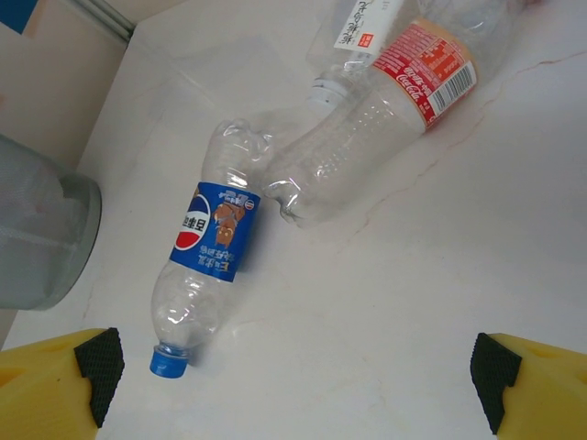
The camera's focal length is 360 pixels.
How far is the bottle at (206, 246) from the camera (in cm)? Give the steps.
Physical span ≈ 22.6 cm
Edge pixels: (163, 377), (247, 124)
Span in pixels = √((247 - 163)² + (377 - 124)²) = 267 px
Depth = focal length · physical span / span in pixels = 360 · 22.6 / 267 = 30.5 cm
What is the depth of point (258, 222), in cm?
33.4
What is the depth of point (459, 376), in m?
0.206
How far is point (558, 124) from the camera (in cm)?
22.0
